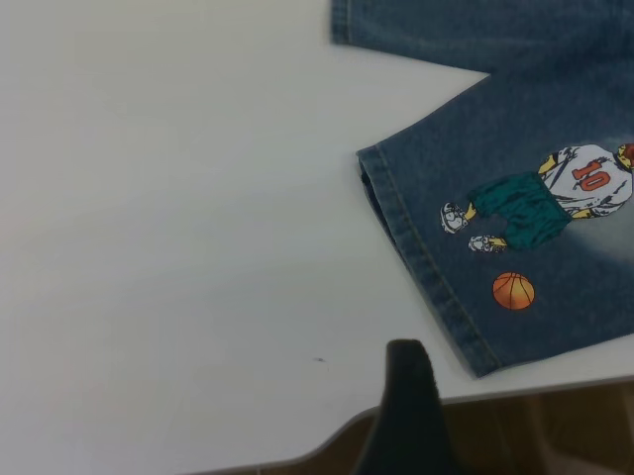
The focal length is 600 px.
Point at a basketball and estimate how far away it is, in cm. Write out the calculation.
Position in the image: (513, 292)
Opposite edges: (493, 290), (534, 290)
Apparent size = 534 - 493 = 41 px
True size: about 2.6 cm
Depth = focal length * true size / apparent size = 600 * 2.6 / 41 = 38.0 cm
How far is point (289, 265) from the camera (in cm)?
41.5
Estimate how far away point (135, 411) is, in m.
0.365
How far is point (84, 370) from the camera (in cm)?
37.9
